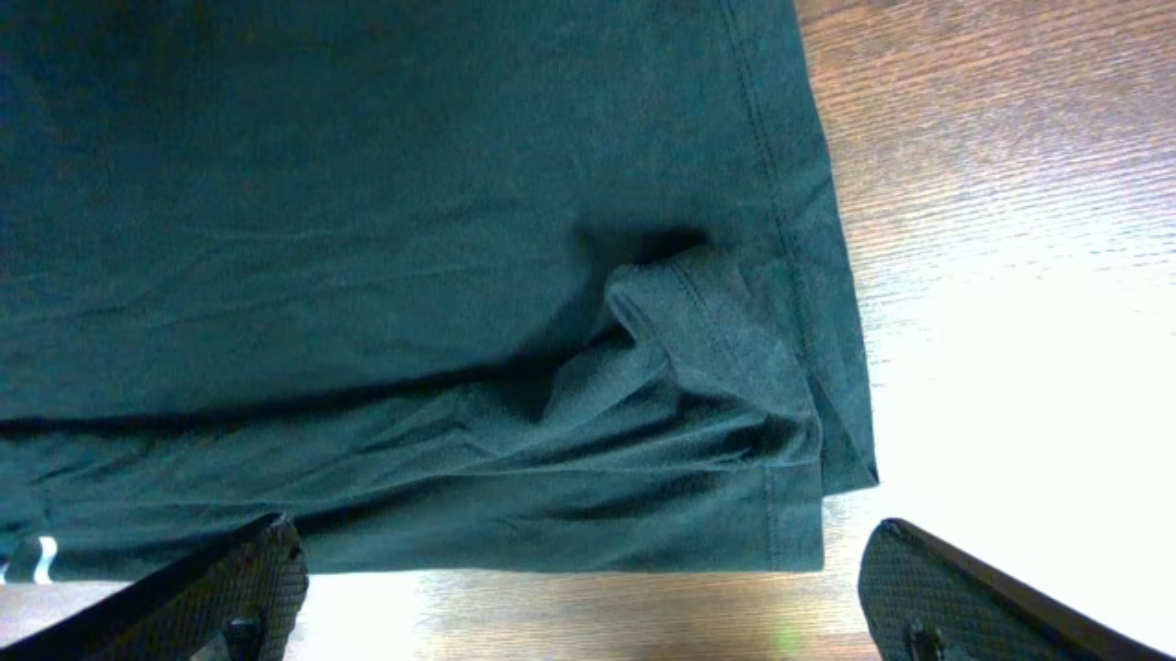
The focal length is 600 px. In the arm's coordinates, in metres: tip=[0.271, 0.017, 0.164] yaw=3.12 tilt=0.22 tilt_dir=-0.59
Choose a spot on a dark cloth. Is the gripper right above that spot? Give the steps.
Dark cloth: at (427, 283)
Where the gripper would land: (656, 307)
Offset right in the picture ≈ -0.110 m
Offset up in the picture ≈ -0.003 m
Picture right, in the arm's axes = (cos(yaw), sin(yaw)) = (cos(3.12), sin(3.12)) = (-1.000, 0.022)
Picture up, in the arm's axes = (-sin(yaw), cos(yaw)) = (-0.022, -1.000)
Move = offset right × picture right + offset up × picture up = -0.110 × (-1.000, 0.022) + (-0.003) × (-0.022, -1.000) = (0.110, 0.001) m
New position = tip + move = (0.271, 0.017) + (0.110, 0.001) = (0.381, 0.018) m
Length of the move = √(0.110² + 0.001²) = 0.110 m
Lined up (within 0.02 m)? 0.110 ≥ 0.02, so no
